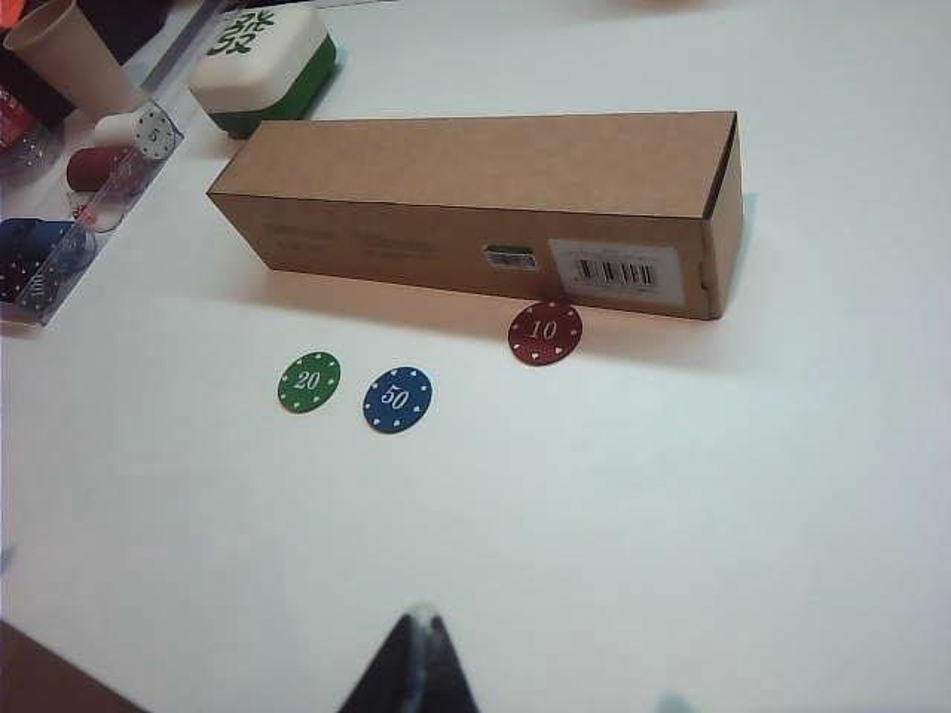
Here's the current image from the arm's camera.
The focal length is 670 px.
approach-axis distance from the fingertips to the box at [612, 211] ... 21.5 centimeters
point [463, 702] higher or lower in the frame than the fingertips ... lower
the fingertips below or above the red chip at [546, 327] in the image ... below
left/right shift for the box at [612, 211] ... right 5.9 centimeters
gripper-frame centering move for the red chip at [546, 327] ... right 3.6 centimeters, down 8.8 centimeters
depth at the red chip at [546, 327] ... 34.7 centimeters
